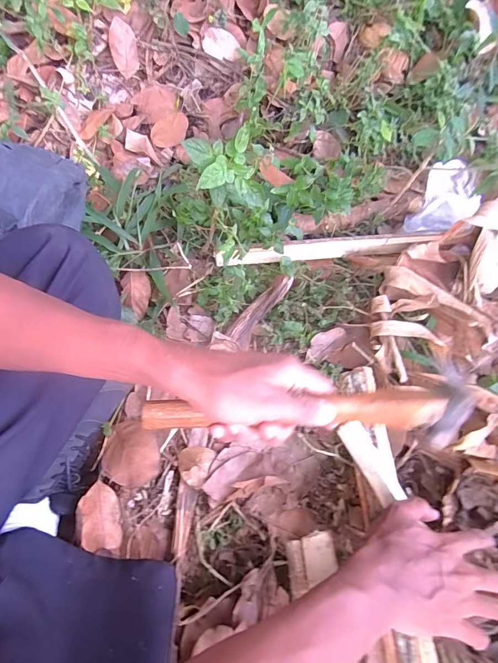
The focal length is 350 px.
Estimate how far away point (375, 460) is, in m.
0.409
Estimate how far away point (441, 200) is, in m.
0.575
